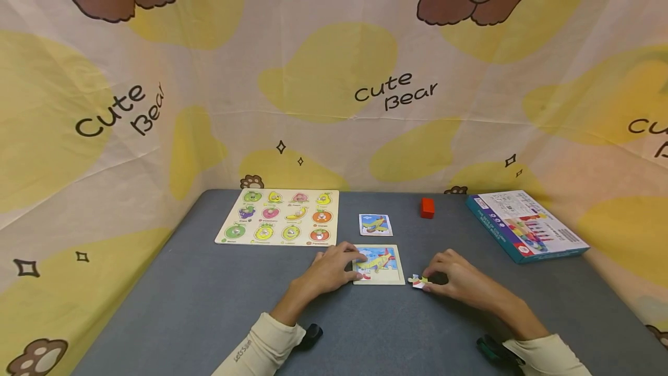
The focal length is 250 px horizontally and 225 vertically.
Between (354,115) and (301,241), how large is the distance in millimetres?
370

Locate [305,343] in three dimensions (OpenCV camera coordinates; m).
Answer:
(-0.054, 0.289, 0.411)

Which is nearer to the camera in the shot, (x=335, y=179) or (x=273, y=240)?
(x=273, y=240)

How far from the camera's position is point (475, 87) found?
57.0 centimetres

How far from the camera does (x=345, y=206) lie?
740 mm

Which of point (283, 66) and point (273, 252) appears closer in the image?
point (283, 66)

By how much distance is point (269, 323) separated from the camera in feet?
1.254

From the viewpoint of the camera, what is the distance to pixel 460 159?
0.706m

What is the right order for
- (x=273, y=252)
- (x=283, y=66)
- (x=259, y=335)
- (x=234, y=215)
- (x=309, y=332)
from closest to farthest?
(x=259, y=335) < (x=309, y=332) < (x=283, y=66) < (x=273, y=252) < (x=234, y=215)

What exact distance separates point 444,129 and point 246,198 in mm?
596

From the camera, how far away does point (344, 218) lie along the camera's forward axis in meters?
0.688

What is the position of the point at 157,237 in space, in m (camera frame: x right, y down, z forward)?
(-0.408, 0.126, 0.557)

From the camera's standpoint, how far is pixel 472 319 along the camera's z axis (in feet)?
1.548

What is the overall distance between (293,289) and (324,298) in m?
0.109

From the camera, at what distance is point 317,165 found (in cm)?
71.6

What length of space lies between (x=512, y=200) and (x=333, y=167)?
0.513 m

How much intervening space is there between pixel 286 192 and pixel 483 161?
589mm

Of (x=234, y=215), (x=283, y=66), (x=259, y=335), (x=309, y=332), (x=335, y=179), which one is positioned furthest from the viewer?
(x=335, y=179)

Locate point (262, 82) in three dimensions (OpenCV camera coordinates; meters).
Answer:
(-0.171, -0.266, 0.564)

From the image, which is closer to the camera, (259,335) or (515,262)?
(259,335)

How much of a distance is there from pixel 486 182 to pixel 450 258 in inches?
15.63

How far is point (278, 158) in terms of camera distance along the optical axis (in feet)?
2.328

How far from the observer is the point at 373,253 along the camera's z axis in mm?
587
